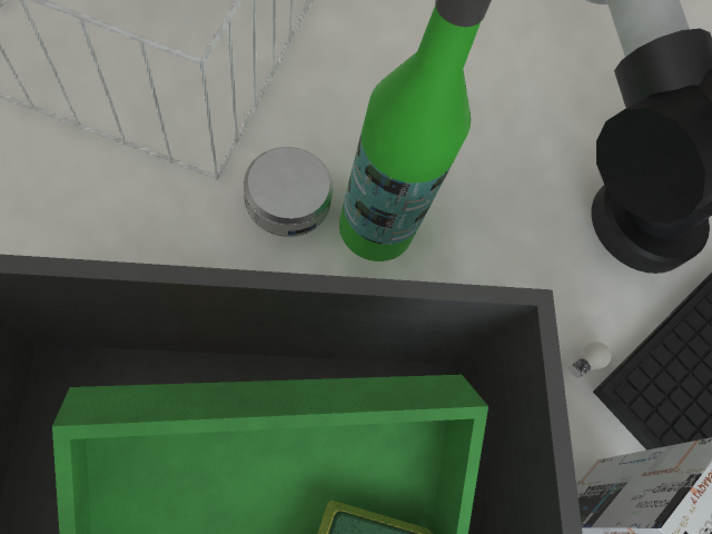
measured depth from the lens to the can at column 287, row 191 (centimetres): 57.1
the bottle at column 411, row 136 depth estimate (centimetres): 41.5
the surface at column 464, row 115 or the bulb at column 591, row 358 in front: surface at column 464, row 115
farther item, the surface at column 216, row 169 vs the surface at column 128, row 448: surface at column 216, row 169
